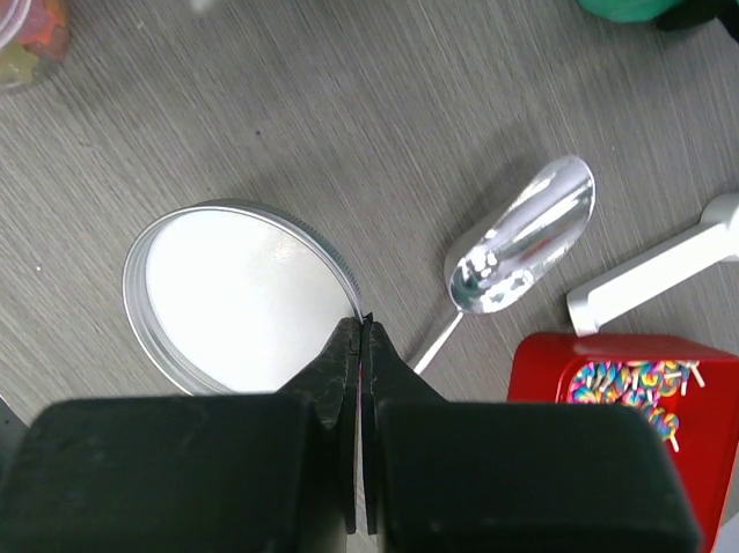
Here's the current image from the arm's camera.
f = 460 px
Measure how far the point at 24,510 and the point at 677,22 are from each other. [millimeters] It's about 422 mm.
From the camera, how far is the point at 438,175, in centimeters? It's roughly 30.6 cm from the lens.
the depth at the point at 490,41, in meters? It's about 0.301 m away.
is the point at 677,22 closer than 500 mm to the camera yes
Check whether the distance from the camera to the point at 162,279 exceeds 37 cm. no
